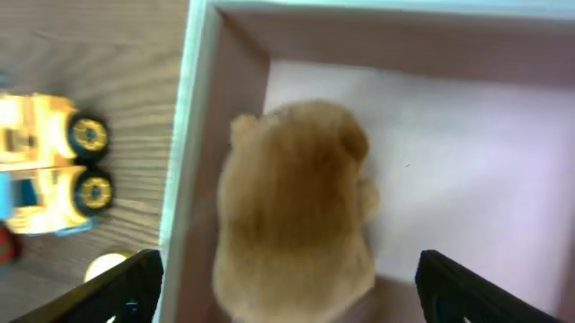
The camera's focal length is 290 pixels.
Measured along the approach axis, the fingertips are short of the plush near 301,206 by 3.1 centimeters.
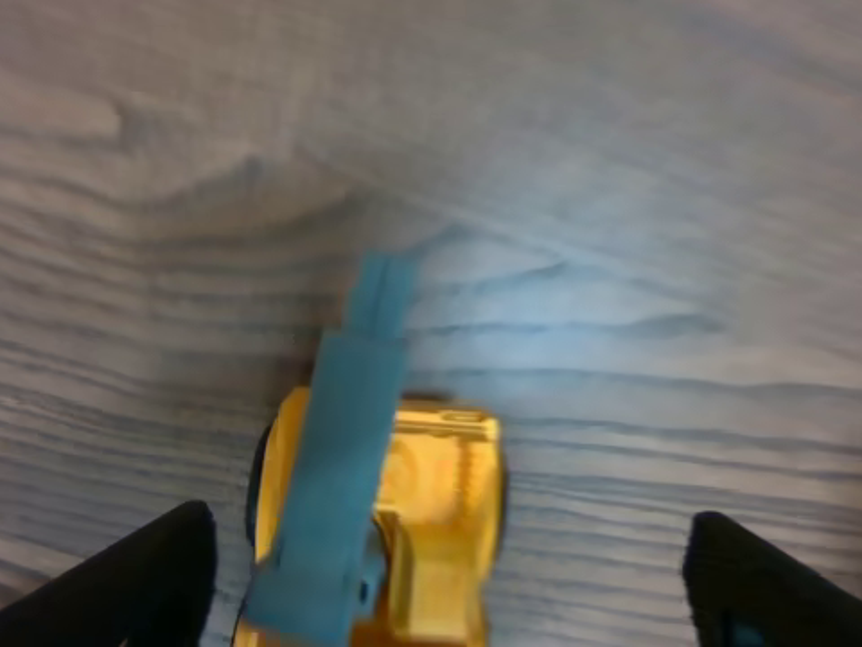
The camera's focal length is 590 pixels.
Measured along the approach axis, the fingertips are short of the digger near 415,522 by 1.5 centimeters.
